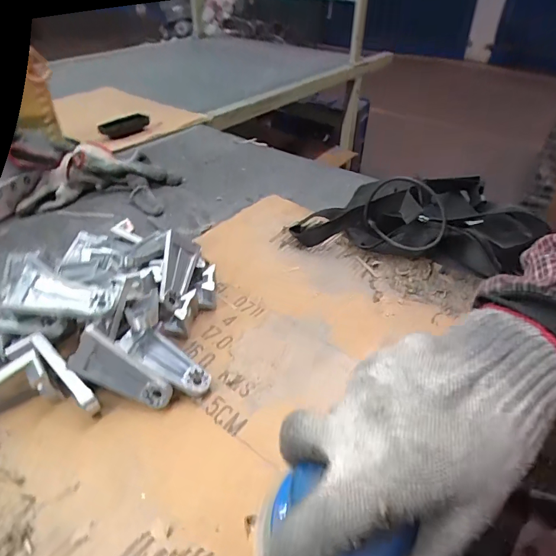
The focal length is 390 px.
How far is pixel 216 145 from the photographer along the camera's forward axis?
82.2 cm

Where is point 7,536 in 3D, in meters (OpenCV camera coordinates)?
(-0.193, 0.184, 0.282)

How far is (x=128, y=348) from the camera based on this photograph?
1.174 ft

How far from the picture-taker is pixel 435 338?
0.24 m

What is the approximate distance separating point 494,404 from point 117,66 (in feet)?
4.63

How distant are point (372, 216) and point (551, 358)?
0.35 meters

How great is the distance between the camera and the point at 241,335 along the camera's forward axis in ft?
1.40

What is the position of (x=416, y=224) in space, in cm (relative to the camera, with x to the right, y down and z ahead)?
(18.2, -7.0, 51.6)

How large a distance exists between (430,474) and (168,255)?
0.34 meters

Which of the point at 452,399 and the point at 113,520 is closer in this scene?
the point at 452,399

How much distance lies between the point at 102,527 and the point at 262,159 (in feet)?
2.13

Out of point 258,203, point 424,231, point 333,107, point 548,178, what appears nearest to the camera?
point 424,231

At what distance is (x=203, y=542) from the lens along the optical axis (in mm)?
278

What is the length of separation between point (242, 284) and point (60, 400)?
22.6 cm

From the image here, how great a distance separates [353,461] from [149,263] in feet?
1.08

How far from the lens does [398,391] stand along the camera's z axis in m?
0.22

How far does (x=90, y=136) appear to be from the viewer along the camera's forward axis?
0.83 m

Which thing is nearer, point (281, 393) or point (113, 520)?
point (113, 520)

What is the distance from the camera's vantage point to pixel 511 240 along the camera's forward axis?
497mm

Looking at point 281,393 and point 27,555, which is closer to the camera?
point 27,555

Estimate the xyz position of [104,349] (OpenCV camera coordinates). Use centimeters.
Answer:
(-15.1, 6.2, 34.4)

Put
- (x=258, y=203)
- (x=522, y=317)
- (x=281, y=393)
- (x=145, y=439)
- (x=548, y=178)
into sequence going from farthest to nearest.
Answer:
(x=548, y=178), (x=258, y=203), (x=281, y=393), (x=145, y=439), (x=522, y=317)

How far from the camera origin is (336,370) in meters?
0.40
